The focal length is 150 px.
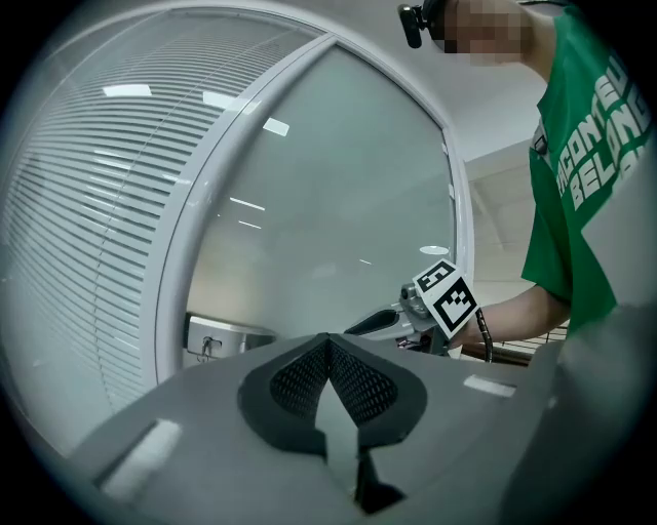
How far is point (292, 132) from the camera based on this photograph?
301mm

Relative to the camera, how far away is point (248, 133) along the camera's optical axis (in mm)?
253

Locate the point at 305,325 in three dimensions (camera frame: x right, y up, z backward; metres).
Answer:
(-0.049, -0.138, -0.306)

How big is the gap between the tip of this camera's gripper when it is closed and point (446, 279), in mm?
152

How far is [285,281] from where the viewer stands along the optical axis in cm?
29.4

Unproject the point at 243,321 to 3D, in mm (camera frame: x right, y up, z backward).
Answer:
(-159, -117, -257)

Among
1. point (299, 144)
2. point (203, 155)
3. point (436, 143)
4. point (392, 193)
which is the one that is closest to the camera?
point (203, 155)

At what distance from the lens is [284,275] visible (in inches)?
11.56

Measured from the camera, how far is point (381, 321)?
24.0 cm

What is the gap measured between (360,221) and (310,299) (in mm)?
221

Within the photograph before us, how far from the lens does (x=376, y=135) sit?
41.8 cm

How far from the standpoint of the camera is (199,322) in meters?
0.215

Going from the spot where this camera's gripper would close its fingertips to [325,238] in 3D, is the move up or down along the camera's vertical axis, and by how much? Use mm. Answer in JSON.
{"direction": "up", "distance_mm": 99}

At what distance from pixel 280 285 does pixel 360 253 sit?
19.9 cm

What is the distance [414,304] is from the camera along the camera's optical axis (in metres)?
0.206

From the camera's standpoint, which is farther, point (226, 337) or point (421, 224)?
point (421, 224)

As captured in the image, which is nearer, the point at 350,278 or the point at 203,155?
the point at 203,155

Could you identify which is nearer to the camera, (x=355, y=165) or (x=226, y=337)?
(x=226, y=337)

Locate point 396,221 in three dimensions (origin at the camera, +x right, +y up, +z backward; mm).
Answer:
(200, 111, -429)

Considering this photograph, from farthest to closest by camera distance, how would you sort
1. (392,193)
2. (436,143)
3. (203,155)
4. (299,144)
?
(436,143), (392,193), (299,144), (203,155)

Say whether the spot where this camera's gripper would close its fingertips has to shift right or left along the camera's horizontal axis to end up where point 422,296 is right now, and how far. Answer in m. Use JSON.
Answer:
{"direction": "right", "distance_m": 0.113}

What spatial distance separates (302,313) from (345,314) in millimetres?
103

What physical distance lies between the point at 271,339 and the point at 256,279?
0.127 meters

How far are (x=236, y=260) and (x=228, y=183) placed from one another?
154mm

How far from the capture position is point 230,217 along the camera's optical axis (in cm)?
25.3

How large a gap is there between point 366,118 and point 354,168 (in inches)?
9.79

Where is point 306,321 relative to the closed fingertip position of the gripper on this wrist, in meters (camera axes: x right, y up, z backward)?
(-0.055, -0.076, -0.197)
